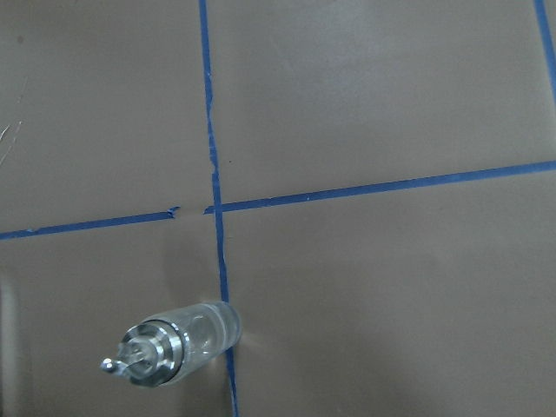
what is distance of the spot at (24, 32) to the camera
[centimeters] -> roughly 59.5 cm
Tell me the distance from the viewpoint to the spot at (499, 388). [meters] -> roughly 0.425 m
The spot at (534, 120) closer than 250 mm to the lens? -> nope
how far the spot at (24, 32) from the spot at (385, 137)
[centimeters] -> roughly 54.8 cm
